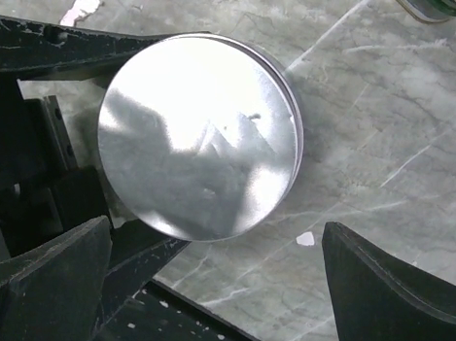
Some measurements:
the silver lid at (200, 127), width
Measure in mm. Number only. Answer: 82
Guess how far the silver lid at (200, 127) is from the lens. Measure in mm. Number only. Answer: 162
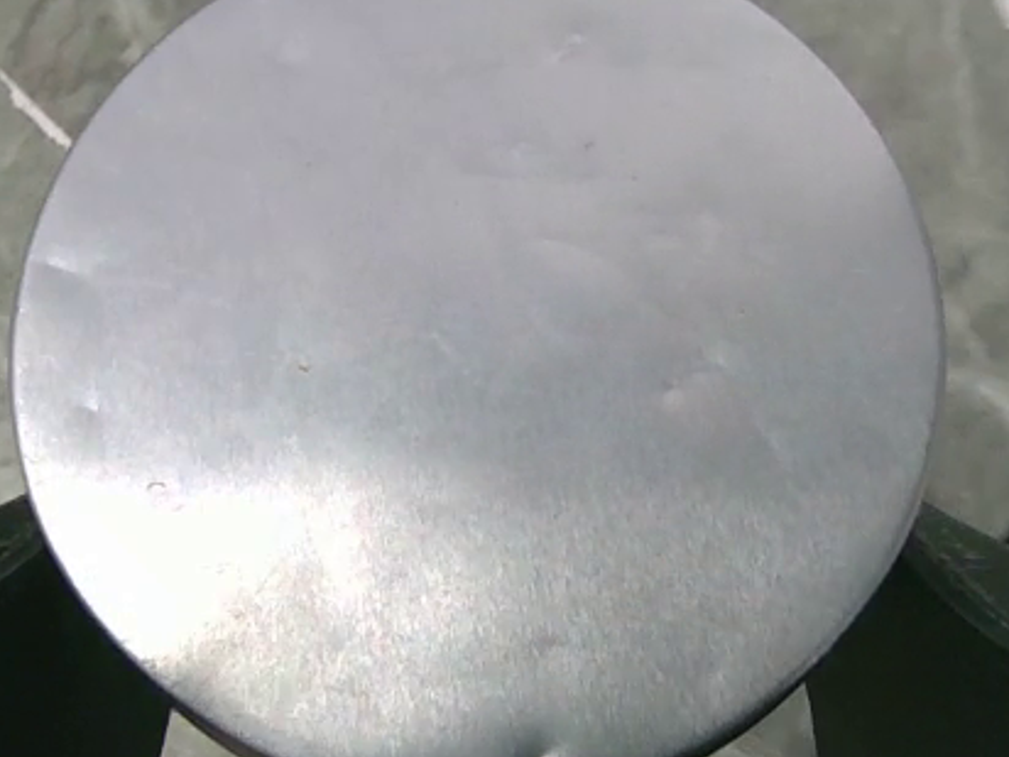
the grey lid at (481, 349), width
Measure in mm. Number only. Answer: 80
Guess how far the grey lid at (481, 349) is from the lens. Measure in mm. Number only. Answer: 89
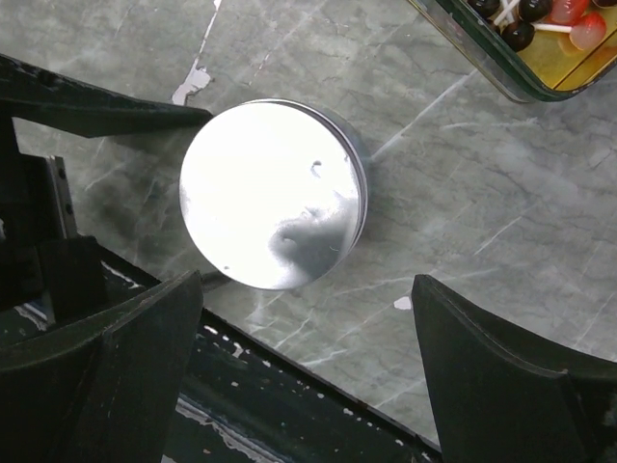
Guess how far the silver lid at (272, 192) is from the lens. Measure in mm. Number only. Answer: 177
